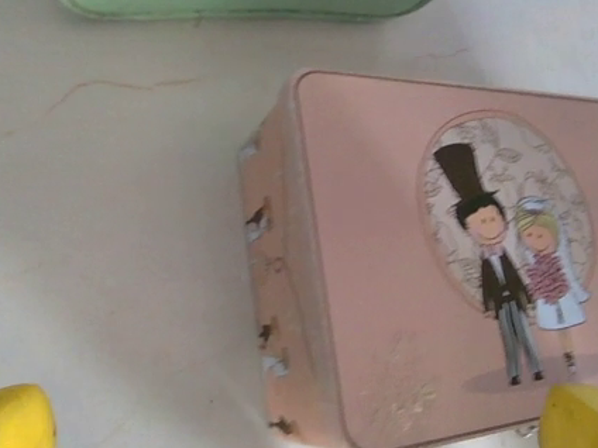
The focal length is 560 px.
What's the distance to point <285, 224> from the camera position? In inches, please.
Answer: Around 10.4in
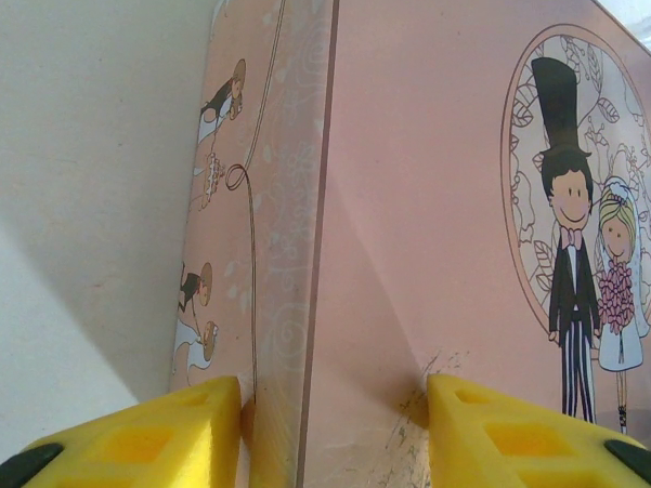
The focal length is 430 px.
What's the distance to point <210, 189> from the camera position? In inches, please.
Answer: Around 5.1in
